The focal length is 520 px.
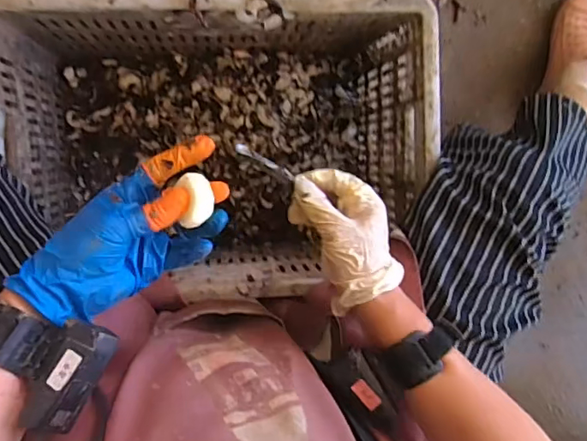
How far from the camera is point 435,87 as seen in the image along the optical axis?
0.554 m

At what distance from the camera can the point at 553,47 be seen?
84.3 cm

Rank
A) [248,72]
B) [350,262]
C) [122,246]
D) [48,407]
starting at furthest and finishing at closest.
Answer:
[248,72] → [350,262] → [122,246] → [48,407]

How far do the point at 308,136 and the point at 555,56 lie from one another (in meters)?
0.430

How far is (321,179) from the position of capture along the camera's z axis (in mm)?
451

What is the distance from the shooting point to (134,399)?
0.384m

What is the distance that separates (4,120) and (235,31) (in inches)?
10.31

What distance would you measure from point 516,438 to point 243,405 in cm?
19.5

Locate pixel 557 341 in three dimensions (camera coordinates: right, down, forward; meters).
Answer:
(0.477, 0.217, 0.946)

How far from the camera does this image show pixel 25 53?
58.9cm

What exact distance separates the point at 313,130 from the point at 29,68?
37.9cm

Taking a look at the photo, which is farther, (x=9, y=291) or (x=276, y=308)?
(x=276, y=308)

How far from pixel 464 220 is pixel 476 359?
0.126 meters

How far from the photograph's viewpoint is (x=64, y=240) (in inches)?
13.76

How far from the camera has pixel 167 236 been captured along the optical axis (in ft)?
1.293

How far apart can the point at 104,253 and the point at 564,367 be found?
895mm

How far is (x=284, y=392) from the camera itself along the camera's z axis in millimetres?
394

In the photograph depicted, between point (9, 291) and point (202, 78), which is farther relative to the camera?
point (202, 78)

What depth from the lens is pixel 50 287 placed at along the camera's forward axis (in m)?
0.345

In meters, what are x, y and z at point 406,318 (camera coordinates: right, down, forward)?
(0.090, 0.077, 0.413)

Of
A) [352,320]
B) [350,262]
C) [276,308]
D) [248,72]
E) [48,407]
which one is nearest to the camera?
[48,407]

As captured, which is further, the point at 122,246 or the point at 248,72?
the point at 248,72

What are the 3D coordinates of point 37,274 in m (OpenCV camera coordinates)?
(-0.172, 0.036, 0.345)
